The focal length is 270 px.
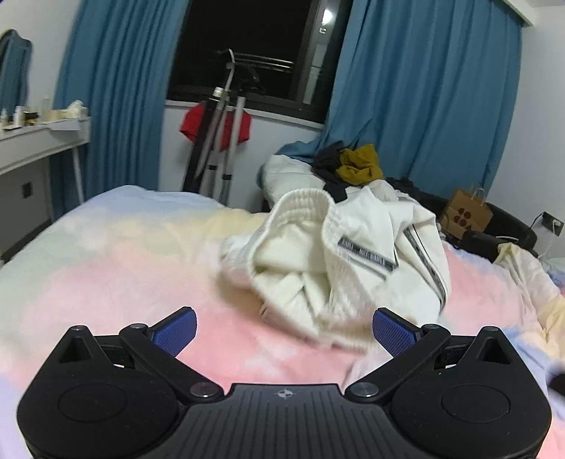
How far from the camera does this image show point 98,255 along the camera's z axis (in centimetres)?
37.3

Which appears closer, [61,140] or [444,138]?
[61,140]

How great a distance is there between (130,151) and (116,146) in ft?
0.415

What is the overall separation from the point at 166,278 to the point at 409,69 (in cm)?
185.1

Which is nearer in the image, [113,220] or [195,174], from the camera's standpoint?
[113,220]

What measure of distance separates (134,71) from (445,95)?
207.7 centimetres

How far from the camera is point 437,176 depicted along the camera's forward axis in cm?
170.4

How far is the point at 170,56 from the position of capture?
1410 mm

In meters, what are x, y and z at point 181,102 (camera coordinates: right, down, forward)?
(-0.669, -0.849, 1.580)

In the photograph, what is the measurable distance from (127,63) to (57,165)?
90.3cm

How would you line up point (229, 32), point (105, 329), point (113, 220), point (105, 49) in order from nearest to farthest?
point (105, 329), point (113, 220), point (105, 49), point (229, 32)

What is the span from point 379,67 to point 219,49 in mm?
1107

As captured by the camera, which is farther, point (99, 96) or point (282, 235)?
point (99, 96)

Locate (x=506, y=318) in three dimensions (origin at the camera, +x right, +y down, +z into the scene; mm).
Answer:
(580, 222, 501)

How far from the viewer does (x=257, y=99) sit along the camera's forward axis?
5.549 ft

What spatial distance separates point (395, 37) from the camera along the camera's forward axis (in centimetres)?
134.8

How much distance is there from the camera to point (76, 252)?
0.358 m

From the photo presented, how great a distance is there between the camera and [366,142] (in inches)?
65.04

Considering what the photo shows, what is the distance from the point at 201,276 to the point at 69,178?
74.68 inches

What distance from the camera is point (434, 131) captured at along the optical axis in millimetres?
1555

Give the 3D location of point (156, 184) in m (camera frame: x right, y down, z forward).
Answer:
(-0.868, -0.316, 1.729)

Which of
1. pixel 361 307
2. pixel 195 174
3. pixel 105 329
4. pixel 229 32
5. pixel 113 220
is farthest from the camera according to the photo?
pixel 229 32

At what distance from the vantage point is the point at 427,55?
1.346 meters
